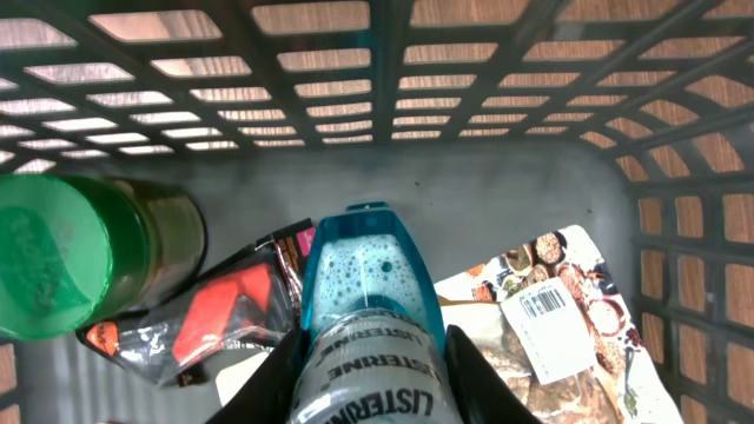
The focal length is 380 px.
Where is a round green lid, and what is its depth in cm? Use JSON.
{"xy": [61, 271], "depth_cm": 14.9}
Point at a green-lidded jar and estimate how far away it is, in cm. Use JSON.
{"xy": [103, 236], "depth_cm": 14.8}
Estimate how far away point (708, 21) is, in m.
0.099
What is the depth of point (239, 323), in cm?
20.9
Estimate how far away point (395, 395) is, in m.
0.063
